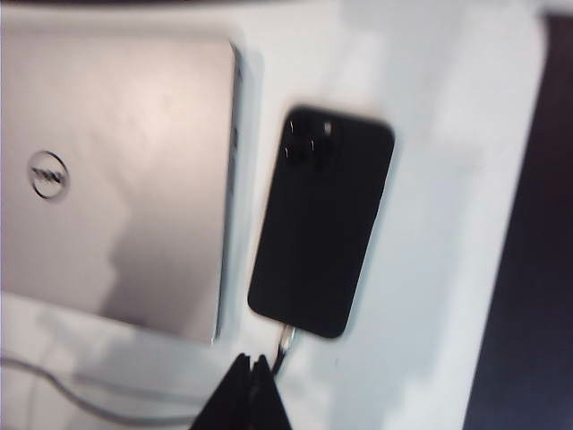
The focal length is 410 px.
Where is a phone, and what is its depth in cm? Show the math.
Pixel: (323, 224)
Edges: (292, 326), (344, 115)
Apparent size = √((344 − 292)² + (326 − 115)²) = 217 px
Actual size ≈ 16.3 cm
Distance from the camera = focal length × actual size ÷ apparent size = 410 × 16.3 ÷ 217 = 30.8 cm
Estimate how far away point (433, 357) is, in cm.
29.7
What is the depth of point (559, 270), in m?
0.27
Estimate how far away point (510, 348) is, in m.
0.28
